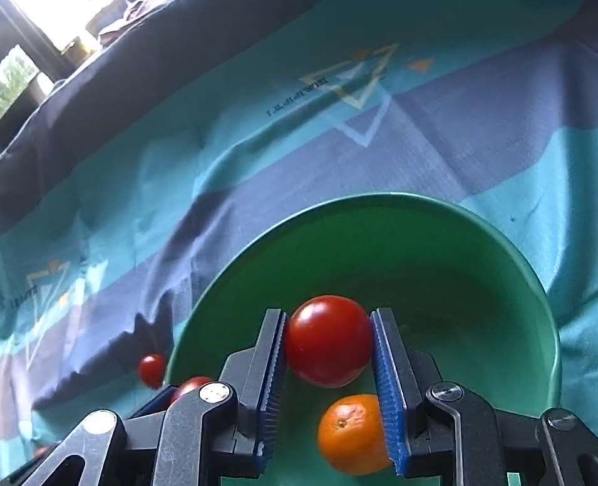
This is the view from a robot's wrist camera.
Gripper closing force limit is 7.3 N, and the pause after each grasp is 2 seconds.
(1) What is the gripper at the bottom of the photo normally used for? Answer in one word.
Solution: Grasping
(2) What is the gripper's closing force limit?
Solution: 7.3 N
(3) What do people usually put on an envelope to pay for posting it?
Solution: A postage stamp
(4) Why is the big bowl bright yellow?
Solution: The big bowl is actually green, not yellow.
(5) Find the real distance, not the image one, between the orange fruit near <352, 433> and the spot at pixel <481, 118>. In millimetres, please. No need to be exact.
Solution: 276 mm
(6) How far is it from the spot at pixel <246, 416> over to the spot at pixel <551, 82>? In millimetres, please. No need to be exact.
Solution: 359 mm
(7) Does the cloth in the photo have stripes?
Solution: Yes, the cloth has wide stripes.
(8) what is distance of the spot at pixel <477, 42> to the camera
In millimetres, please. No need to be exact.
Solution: 364 mm
